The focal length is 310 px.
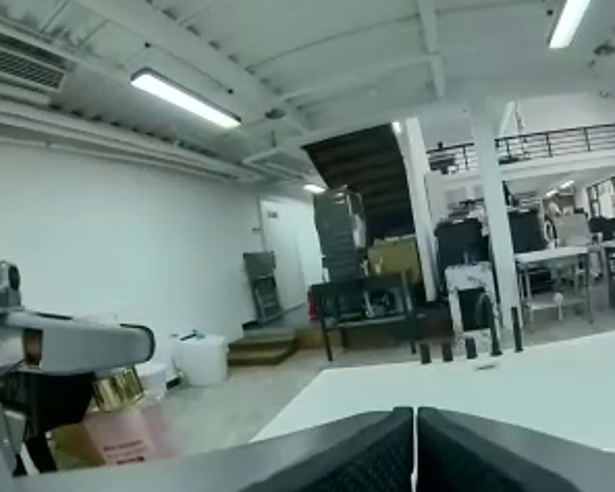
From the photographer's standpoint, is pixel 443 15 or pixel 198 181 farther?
pixel 198 181

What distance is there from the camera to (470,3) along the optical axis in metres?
1.84

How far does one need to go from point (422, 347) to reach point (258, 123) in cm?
343.6

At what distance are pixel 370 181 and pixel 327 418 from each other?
395.3cm

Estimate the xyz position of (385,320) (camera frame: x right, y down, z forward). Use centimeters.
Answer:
(80.6, 81.0, 324.2)

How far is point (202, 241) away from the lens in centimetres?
442.1

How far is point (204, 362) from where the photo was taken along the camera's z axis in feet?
11.07

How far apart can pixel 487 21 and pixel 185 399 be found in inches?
174.10

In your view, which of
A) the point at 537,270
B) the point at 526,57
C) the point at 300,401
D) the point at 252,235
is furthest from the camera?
the point at 252,235

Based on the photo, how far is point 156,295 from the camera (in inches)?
144.84

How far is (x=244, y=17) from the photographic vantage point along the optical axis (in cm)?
214.1

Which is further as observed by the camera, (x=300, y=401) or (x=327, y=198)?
(x=327, y=198)

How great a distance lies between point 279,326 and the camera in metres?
4.60

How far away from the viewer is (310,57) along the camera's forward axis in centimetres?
269.3

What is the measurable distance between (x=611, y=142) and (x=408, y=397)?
24.065ft

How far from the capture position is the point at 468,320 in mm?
2644

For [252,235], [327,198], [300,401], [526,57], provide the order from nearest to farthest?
[300,401] → [526,57] → [327,198] → [252,235]

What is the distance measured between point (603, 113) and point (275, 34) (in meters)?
6.78

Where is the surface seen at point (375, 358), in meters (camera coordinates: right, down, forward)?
(0.651, 1.166, 3.087)

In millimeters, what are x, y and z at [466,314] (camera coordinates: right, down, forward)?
(1471, 665, 2653)

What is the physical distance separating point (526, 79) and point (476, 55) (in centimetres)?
79.9

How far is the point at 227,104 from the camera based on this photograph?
3.34m

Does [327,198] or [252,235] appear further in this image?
[252,235]
